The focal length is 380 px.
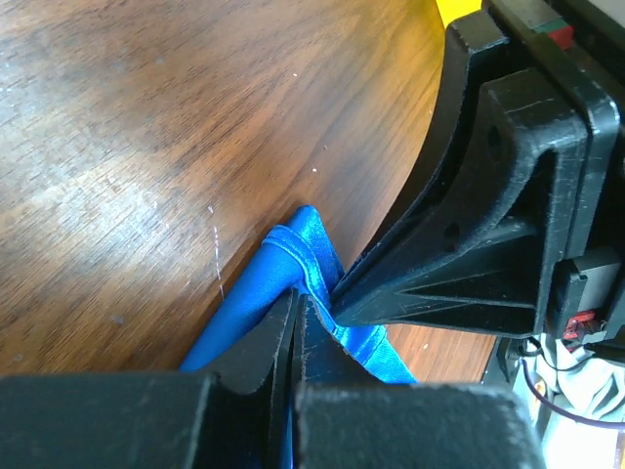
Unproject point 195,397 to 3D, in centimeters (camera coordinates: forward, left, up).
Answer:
(3.4, 1.1, -1.4)

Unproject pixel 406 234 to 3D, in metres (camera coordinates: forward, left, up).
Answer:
(0.131, -0.030, 0.001)

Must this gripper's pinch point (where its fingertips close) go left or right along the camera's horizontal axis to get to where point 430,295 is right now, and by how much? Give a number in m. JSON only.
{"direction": "right", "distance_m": 0.050}

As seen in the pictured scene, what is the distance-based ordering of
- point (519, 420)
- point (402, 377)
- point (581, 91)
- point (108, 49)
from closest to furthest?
point (519, 420), point (581, 91), point (108, 49), point (402, 377)

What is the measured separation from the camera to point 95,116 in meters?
0.095

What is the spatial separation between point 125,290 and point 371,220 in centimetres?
12.5

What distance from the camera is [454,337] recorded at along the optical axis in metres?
0.320

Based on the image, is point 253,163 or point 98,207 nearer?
point 98,207

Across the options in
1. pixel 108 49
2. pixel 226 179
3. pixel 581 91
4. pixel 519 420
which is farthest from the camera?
pixel 226 179

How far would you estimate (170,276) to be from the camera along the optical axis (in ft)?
0.383

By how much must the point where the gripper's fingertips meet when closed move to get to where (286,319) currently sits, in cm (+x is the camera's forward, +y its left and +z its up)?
(-3.7, 0.1, 0.1)

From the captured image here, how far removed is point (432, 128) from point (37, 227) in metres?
0.113

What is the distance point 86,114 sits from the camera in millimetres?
94

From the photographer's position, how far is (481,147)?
89 millimetres

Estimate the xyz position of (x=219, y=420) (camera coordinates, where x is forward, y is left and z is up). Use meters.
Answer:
(0.041, 0.011, -0.020)

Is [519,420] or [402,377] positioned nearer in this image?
[519,420]

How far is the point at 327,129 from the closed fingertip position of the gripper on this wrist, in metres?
0.073

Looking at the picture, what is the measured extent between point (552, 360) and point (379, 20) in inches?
20.69

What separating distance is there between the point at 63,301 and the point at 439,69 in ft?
0.757

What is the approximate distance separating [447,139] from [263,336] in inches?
2.99

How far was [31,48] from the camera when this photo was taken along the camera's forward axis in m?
0.084

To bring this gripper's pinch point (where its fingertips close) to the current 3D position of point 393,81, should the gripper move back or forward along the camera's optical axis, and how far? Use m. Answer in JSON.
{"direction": "forward", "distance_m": 0.048}

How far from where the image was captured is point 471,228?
0.322ft

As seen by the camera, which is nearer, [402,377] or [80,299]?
[80,299]

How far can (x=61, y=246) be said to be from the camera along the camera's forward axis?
0.093m

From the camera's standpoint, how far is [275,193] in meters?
0.145
